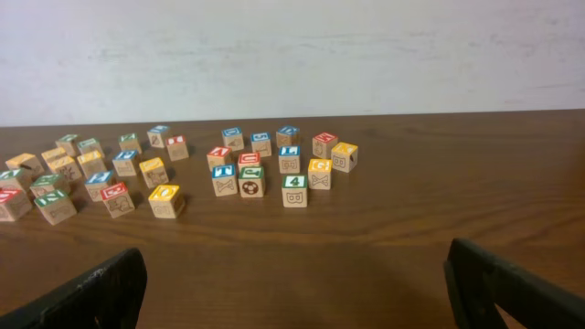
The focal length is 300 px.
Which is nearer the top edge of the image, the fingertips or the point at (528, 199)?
the point at (528, 199)
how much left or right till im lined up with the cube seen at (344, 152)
3 inches to the right
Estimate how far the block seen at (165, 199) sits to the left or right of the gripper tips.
6 inches to the left
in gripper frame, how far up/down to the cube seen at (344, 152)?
4 inches down
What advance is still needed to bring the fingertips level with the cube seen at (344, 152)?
13 inches
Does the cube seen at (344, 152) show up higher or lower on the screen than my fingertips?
higher
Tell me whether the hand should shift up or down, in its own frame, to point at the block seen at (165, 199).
down
